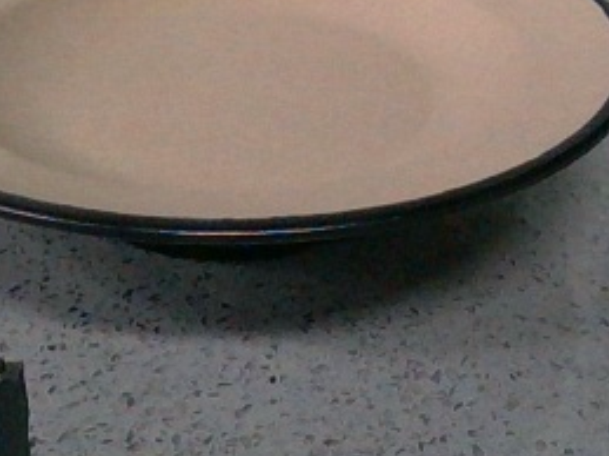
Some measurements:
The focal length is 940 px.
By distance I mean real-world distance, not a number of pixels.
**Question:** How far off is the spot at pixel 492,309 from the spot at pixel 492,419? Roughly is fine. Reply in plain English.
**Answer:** Roughly 39 millimeters in a straight line.

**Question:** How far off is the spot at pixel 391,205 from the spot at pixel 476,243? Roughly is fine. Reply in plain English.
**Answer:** Roughly 80 millimeters in a straight line.

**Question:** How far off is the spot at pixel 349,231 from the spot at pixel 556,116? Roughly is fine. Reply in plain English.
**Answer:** Roughly 72 millimeters in a straight line.

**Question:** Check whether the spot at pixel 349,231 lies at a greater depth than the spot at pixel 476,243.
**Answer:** no

